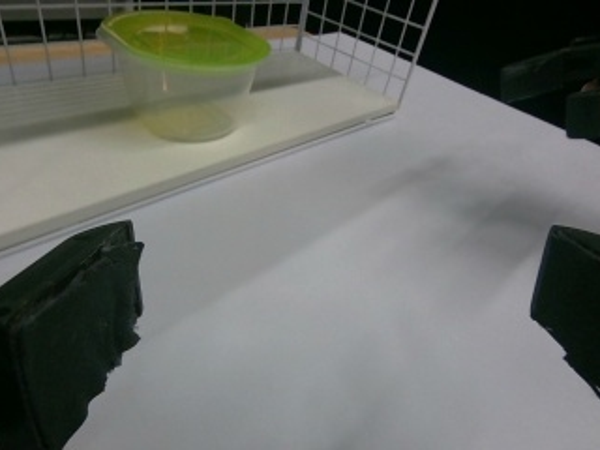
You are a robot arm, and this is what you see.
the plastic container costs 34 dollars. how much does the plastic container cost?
34 dollars
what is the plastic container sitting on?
a white shelf or board
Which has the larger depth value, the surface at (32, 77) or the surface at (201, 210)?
surface at (32, 77)
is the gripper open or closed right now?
it's open
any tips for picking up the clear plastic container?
grip it gently around the sides so the thin plastic doesn't get squashed.
